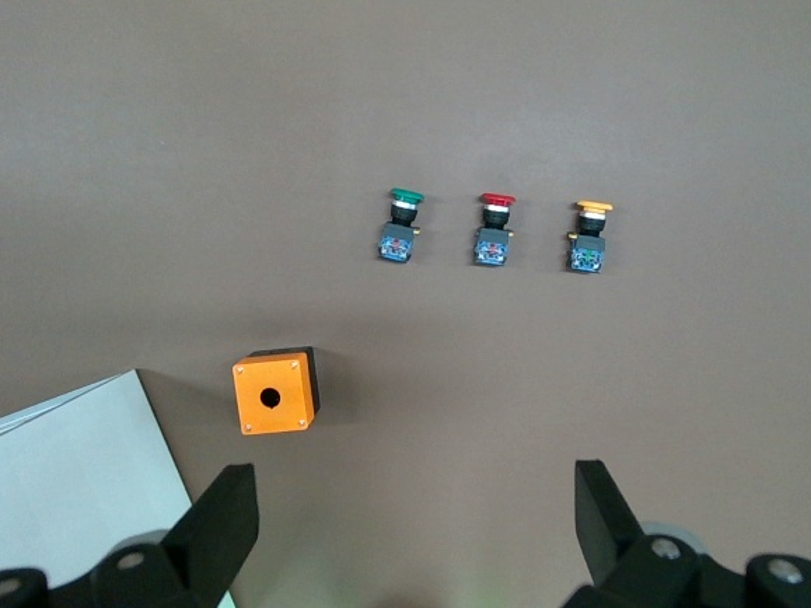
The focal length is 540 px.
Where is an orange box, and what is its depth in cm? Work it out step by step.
Location: (275, 383)
Edges: (272, 351), (280, 430)
Size in the image = √((280 - 272)² + (430 - 351)²) = 79 px
True size ≈ 8.6 cm
Distance = focal length × true size / size in the image = 540 × 8.6 / 79 = 58.8 cm
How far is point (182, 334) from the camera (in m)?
0.63
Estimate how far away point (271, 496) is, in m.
0.65
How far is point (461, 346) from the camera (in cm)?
63.8
